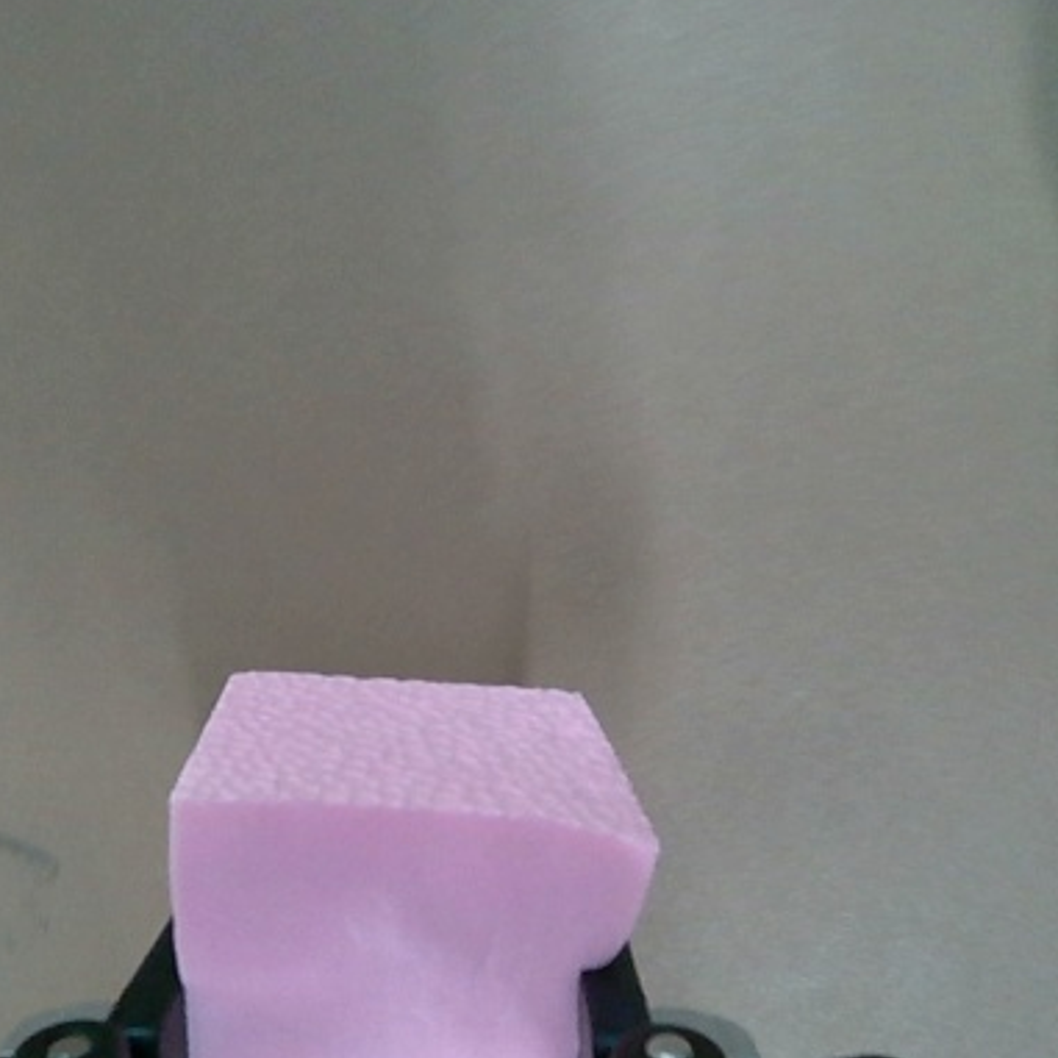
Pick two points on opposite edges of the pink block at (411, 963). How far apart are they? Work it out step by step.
True size ≈ 4.9 cm
Edges: (180, 957), (588, 968)
Size in pixels = √((588 − 180)² + (968 − 957)²) = 408 px
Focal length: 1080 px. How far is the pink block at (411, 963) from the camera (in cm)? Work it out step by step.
Distance from the camera = focal length × true size ÷ size in pixels = 1080 × 4.9 ÷ 408 = 13.0 cm
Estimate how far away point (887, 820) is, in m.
0.212
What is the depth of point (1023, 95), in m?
0.199
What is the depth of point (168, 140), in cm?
21.8
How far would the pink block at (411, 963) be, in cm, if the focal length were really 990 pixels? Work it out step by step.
Distance from the camera = focal length × true size ÷ size in pixels = 990 × 4.9 ÷ 408 = 11.9 cm
